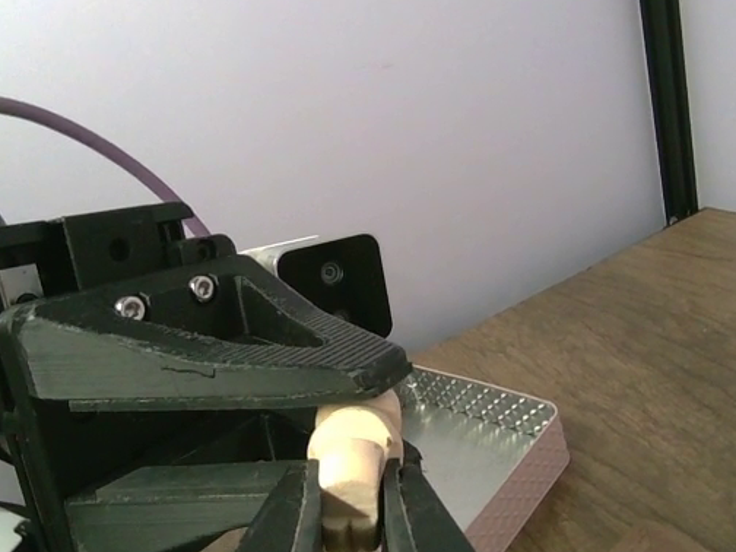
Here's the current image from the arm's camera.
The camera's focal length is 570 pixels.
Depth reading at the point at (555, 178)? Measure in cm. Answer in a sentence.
That's 73.8 cm.
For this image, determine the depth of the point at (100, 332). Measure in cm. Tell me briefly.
11.4 cm.
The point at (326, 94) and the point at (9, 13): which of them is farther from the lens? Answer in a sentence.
The farther one is the point at (326, 94).
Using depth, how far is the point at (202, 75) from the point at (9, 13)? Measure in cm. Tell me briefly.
Somewhere around 16.9 cm.
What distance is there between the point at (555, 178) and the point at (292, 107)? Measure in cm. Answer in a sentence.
That's roughly 35.1 cm.
